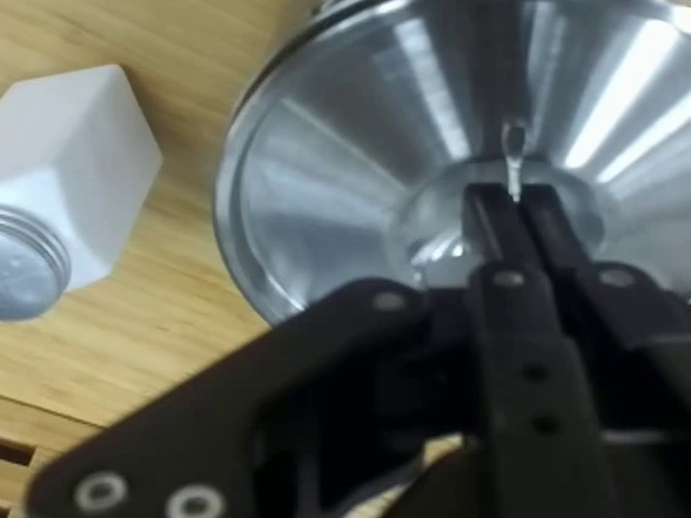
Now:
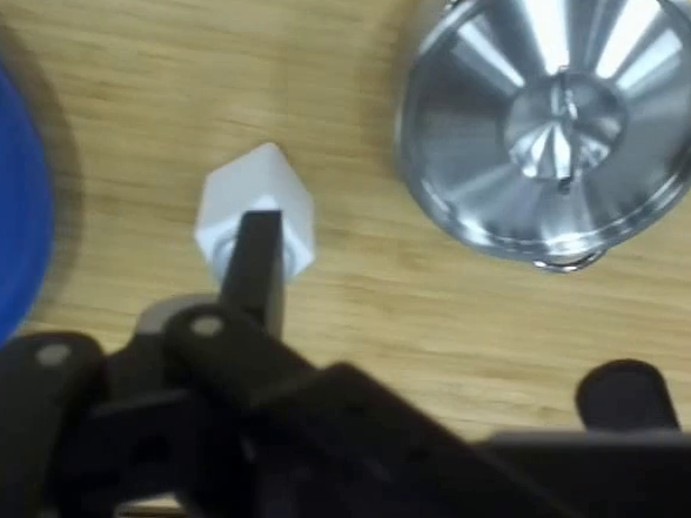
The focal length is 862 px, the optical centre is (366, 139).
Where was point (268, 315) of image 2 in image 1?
on the gripper
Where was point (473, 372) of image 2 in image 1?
hidden
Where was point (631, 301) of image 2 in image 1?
hidden
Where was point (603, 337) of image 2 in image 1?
hidden
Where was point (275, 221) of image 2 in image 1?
on the gripper
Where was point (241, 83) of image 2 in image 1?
out of view
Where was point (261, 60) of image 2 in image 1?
out of view
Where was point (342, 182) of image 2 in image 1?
[217, 149]
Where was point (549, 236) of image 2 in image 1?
hidden
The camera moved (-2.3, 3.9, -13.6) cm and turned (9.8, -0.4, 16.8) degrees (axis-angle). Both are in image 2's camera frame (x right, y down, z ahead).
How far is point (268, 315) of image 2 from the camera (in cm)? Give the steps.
In image 1: it moves with the camera, so can't triangulate
Depth ≈ 12.8 cm
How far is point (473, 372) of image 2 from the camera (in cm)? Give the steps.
In image 1: hidden, so can't triangulate
Depth ≈ 44.6 cm
